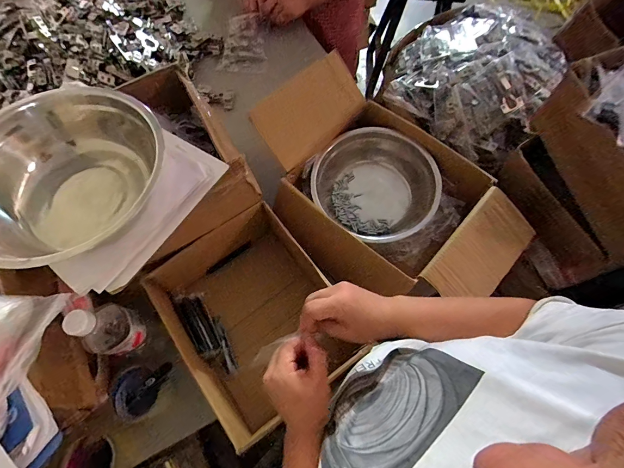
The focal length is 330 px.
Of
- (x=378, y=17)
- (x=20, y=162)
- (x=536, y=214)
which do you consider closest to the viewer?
(x=20, y=162)

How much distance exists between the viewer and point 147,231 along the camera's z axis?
0.420 m

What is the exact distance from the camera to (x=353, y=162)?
73.1 cm

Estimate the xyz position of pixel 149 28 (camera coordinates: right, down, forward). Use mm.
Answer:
(-427, -542, 868)

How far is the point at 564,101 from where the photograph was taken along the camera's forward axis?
24.99 inches

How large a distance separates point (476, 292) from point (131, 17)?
105.1 centimetres

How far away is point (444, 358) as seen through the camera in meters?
0.327

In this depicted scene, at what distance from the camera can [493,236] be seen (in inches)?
23.32

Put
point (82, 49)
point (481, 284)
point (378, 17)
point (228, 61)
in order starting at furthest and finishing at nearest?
point (378, 17)
point (228, 61)
point (82, 49)
point (481, 284)

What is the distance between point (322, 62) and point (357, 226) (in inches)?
12.89

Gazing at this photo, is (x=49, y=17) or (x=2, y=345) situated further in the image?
(x=49, y=17)

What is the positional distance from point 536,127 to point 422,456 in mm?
768

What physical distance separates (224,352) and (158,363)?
11.4 cm

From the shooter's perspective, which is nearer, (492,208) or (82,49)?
(492,208)

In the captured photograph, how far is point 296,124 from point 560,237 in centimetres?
58.3

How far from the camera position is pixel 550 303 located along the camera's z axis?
401mm

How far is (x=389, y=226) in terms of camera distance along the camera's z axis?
2.296ft

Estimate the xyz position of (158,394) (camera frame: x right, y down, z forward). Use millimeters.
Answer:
(-264, 275, 565)

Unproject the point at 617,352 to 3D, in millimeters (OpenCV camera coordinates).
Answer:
(227, 88, 245)

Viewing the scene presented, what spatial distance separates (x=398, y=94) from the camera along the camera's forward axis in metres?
0.778

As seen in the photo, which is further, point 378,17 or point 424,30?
point 378,17

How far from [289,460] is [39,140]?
49.8 cm

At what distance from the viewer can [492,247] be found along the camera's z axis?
0.589 metres
